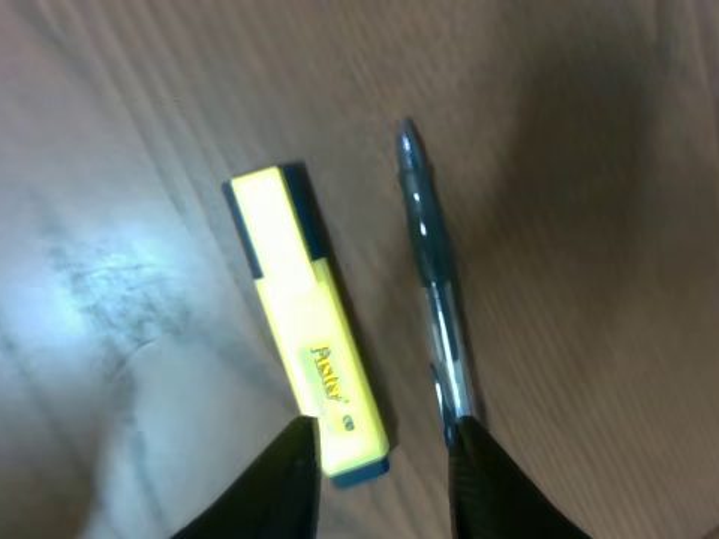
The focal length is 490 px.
Locate the yellow highlighter with one point. It may not be in the frame, in which case answer null.
(310, 321)

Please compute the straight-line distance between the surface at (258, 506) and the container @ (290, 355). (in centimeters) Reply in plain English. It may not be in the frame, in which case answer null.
null

